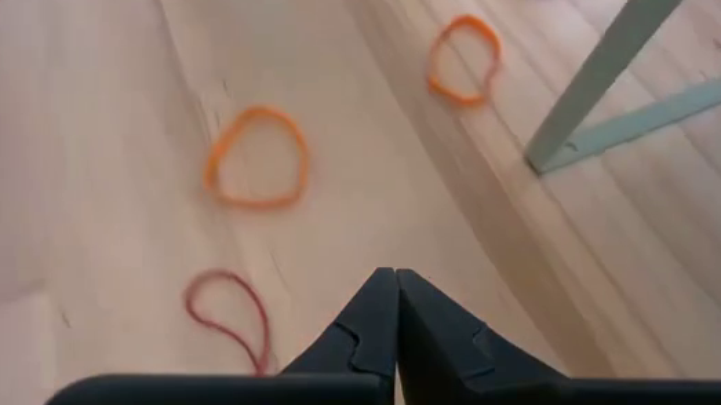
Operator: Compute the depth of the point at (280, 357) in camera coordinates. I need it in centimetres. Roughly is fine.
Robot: 20 centimetres from the camera.
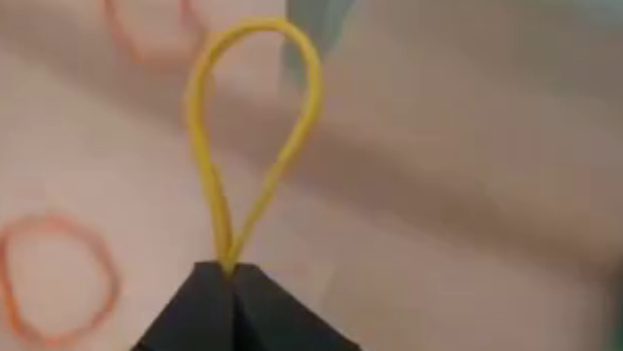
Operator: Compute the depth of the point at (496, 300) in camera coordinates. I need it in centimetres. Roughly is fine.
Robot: 30 centimetres from the camera.
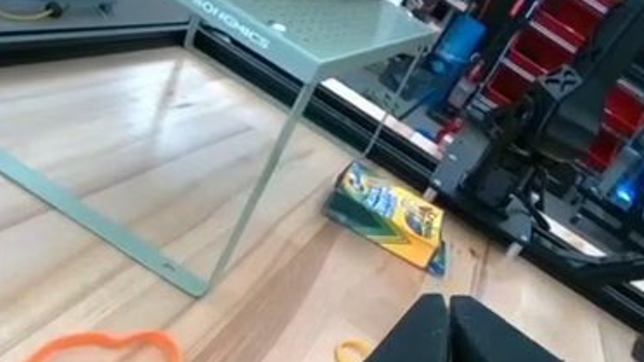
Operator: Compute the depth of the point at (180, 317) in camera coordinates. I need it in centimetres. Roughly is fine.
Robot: 31 centimetres from the camera.
